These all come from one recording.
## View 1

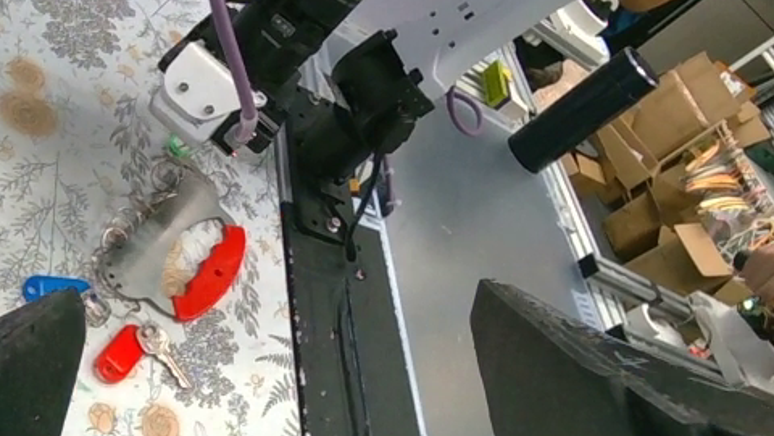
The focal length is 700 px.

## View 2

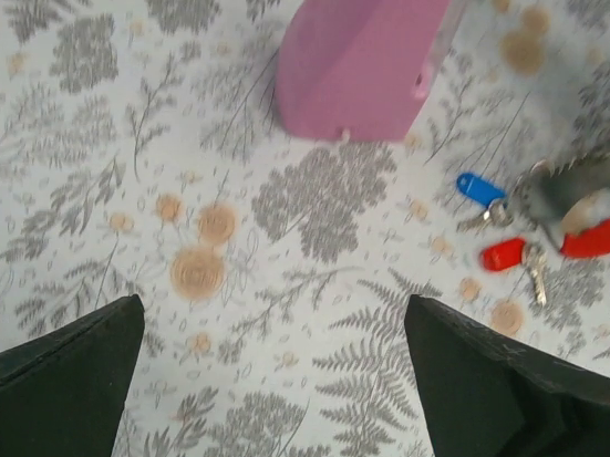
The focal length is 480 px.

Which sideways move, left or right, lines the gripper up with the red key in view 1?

left

